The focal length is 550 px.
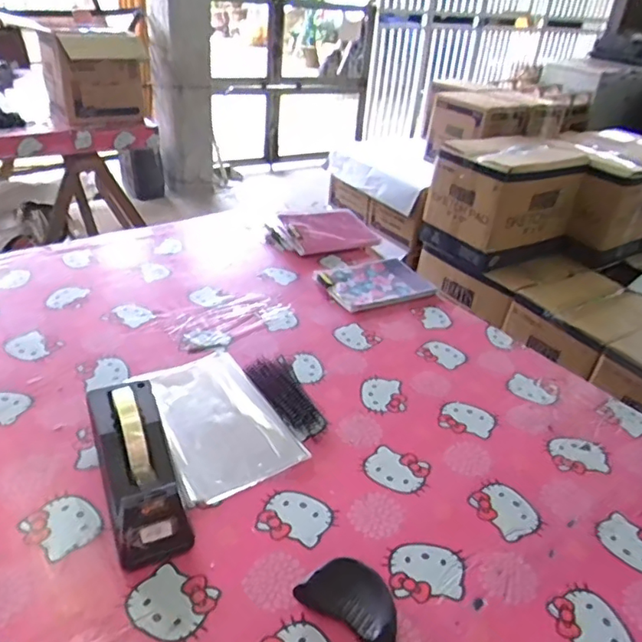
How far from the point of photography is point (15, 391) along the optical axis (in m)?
0.792

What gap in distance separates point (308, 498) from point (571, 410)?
1.518 ft

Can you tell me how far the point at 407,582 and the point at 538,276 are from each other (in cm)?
166.6

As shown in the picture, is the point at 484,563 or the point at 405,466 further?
the point at 405,466

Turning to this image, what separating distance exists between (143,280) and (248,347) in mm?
304

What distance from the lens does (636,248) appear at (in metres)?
2.324

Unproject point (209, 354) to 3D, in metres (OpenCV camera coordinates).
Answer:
(-0.180, 0.054, 0.893)

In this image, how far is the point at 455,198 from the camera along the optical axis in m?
2.004

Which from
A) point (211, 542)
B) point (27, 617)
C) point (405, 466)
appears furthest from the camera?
point (405, 466)

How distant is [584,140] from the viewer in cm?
225.3

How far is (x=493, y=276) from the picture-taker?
202.5 centimetres

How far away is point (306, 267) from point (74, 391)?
21.89 inches

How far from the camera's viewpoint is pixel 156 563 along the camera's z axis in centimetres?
58.7

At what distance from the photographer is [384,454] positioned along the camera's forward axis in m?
0.756

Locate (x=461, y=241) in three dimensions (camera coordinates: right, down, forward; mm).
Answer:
(525, -296, 2065)

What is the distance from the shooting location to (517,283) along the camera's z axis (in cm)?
202.5

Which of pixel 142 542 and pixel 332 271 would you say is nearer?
pixel 142 542

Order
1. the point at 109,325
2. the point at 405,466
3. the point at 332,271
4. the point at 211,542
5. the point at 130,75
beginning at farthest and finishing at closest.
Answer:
the point at 130,75 > the point at 332,271 > the point at 109,325 > the point at 405,466 > the point at 211,542

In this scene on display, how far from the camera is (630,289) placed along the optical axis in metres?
2.035

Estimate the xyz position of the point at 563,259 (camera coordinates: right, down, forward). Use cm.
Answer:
(94.4, -24.0, 215.3)

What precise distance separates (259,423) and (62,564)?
29.1 cm

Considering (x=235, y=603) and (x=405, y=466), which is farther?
(x=405, y=466)

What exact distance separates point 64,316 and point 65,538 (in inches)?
18.49
